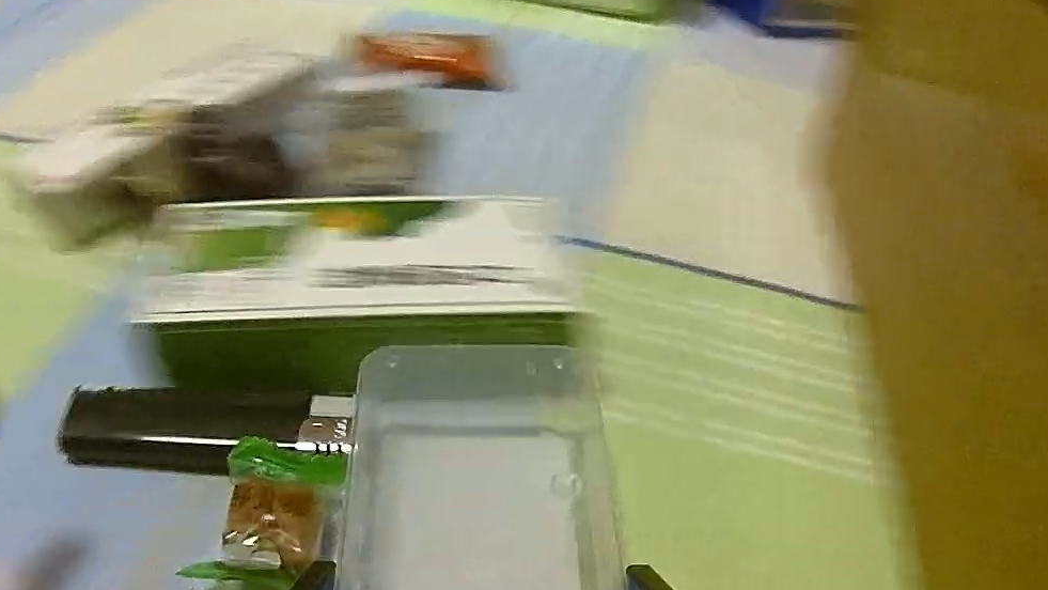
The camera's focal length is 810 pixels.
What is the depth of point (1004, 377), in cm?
14.9
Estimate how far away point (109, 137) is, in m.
0.256
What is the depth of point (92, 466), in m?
0.192
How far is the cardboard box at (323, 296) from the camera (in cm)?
21.1
